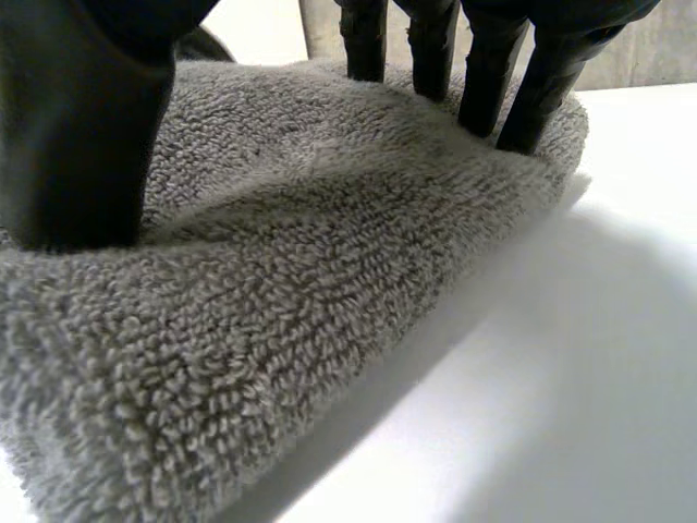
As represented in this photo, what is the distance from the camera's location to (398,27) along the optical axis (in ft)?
2.338

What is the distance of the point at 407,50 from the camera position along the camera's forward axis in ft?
2.359

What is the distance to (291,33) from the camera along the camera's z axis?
0.831 metres

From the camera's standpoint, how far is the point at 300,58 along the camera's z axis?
2.800ft

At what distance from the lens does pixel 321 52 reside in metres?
0.855

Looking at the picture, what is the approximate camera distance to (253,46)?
0.788m

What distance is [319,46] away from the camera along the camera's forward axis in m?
0.852

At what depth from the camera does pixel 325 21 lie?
0.819 metres

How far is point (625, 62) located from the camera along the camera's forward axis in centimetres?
51.2
